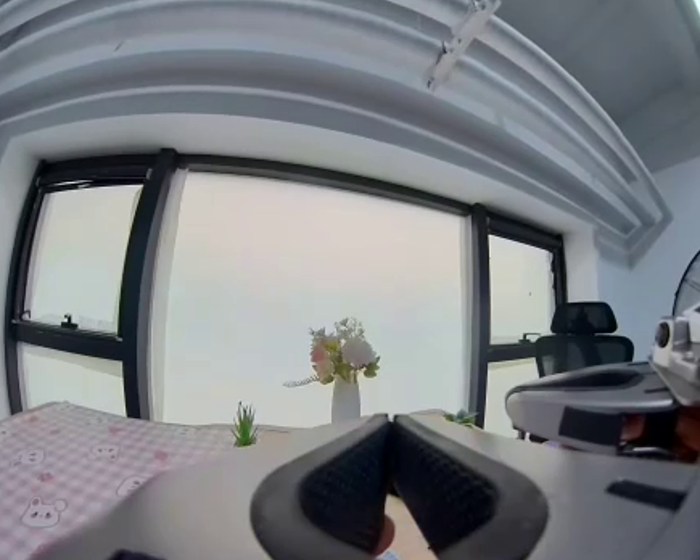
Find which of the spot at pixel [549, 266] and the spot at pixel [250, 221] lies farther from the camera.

The spot at pixel [549, 266]

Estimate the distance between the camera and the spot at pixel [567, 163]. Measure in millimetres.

1026 mm

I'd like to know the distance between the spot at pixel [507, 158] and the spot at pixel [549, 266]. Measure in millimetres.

948 mm

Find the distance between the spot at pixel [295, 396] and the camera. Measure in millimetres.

1047 mm

